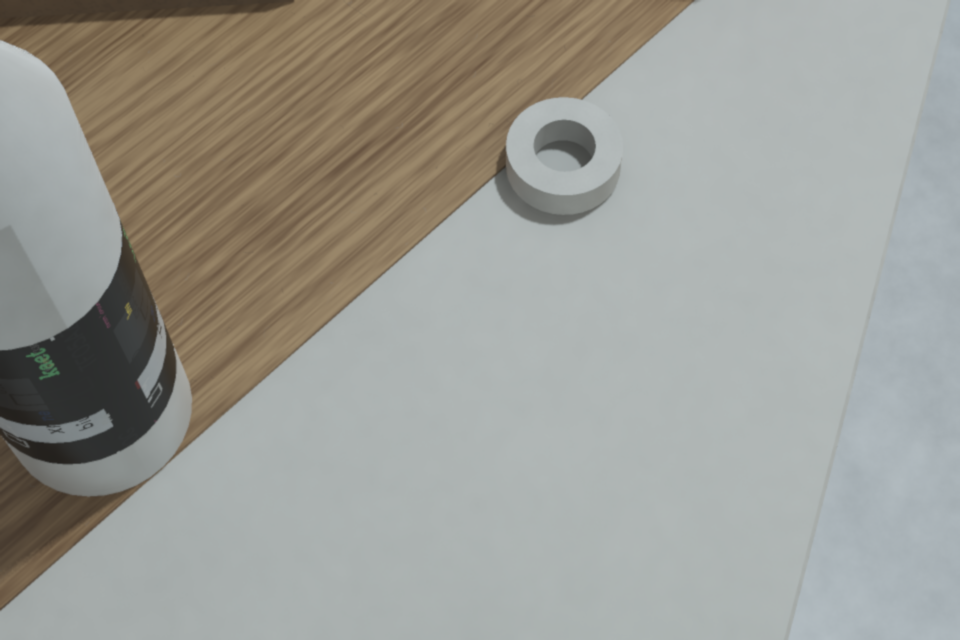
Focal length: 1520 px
Operator: Which object has the greater depth, the point at x=73, y=228 or the point at x=463, y=204?
Robot: the point at x=463, y=204
Operator: How far does the camera sit from the point at x=71, y=423?
Robot: 0.643 metres
Operator: Give the 3D distance separating the point at x=73, y=228 and the point at x=566, y=205.
Robot: 0.299 metres
Operator: If I'm looking through this camera, how far away is the point at x=257, y=112?
Robot: 0.815 metres
Operator: From the camera, how far is the point at x=132, y=237?
Robot: 0.780 metres
Operator: What distance separates the point at x=201, y=228 from the camera?
Robot: 0.782 metres
